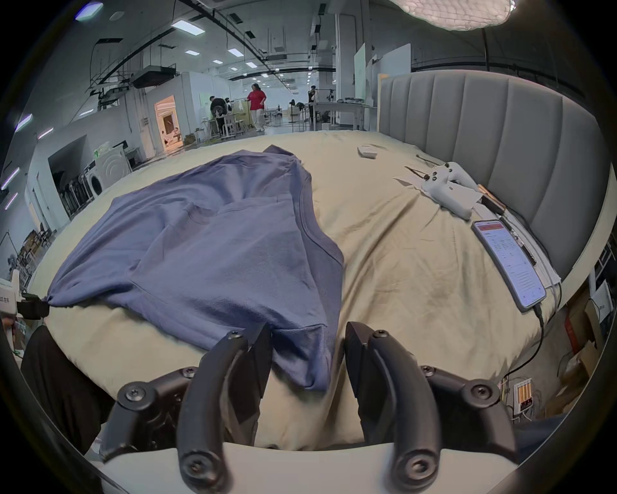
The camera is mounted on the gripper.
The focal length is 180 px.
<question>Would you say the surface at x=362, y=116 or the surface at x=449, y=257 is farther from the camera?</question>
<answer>the surface at x=362, y=116</answer>
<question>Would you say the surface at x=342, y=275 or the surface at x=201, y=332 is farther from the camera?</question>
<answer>the surface at x=342, y=275</answer>
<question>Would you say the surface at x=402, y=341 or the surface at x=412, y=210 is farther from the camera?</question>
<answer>the surface at x=412, y=210</answer>
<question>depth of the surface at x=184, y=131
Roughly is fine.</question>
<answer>481 centimetres</answer>
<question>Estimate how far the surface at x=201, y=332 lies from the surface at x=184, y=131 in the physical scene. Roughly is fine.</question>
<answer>782 centimetres</answer>
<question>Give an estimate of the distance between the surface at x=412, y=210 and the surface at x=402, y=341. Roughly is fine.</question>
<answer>20 centimetres</answer>
